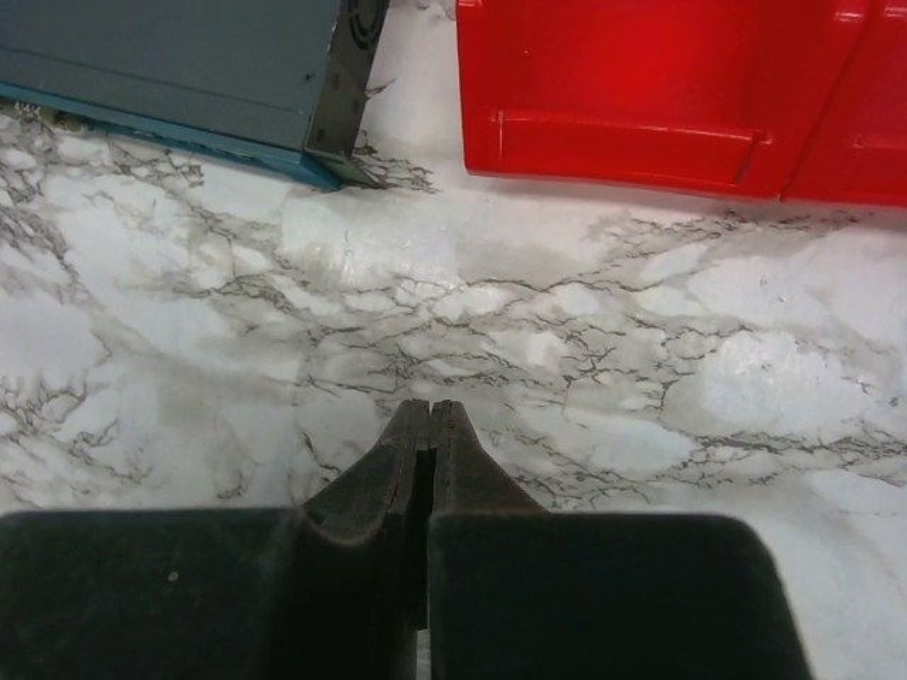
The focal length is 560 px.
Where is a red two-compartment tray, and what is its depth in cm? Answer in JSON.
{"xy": [700, 95], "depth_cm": 23.5}
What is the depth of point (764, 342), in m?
0.234
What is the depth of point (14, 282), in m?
0.305
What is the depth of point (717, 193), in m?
0.210
